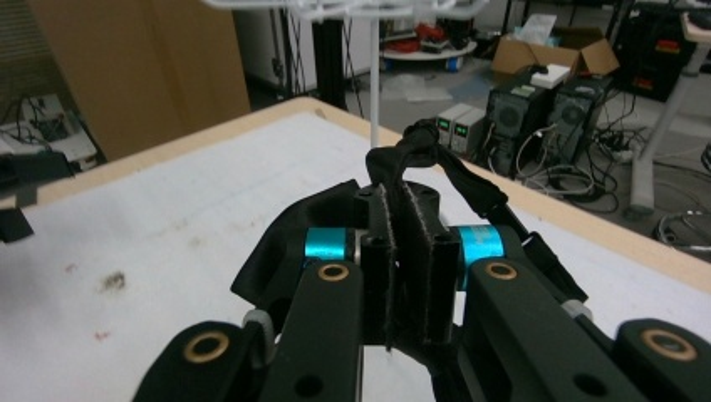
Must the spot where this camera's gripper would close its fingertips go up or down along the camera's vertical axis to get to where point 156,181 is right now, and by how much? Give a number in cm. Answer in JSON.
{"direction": "up", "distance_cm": 2.9}

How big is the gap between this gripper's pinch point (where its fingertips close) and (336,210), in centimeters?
1.9

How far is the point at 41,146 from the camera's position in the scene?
5.776 ft

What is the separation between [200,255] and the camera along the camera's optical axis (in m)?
0.339

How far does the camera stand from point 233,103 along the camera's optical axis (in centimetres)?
200.4

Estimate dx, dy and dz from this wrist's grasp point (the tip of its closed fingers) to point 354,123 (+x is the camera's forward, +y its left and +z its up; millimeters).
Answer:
(480, 10, 132)

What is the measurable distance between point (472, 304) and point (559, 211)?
38.3cm

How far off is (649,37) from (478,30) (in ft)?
4.300

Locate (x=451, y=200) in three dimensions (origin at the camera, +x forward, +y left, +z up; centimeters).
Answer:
(39.6, -10.5, 0.0)

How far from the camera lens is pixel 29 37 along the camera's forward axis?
6.189ft

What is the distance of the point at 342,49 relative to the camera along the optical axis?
1.522 meters

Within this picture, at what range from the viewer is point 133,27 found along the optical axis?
1.554 m

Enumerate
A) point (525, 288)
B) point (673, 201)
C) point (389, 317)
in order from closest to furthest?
1. point (525, 288)
2. point (389, 317)
3. point (673, 201)

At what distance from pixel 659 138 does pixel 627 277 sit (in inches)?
61.44

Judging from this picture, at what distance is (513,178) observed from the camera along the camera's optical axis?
1.585m

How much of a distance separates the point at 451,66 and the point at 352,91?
897mm

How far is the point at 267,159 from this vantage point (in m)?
0.478

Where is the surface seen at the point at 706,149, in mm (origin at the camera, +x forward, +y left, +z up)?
(951, -922, 133)

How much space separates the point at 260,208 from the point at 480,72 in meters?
2.782

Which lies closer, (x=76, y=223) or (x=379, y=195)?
(x=379, y=195)

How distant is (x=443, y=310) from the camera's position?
0.269 feet

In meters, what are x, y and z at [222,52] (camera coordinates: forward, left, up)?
(1.834, 0.671, 0.747)

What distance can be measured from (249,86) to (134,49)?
96.8 centimetres

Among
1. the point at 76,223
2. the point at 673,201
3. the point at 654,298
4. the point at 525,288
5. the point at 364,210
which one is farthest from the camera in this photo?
the point at 673,201

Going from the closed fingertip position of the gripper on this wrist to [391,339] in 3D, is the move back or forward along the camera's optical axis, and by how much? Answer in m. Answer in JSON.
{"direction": "back", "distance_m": 0.025}

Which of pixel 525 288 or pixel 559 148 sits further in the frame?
pixel 559 148

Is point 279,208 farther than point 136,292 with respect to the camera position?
Yes
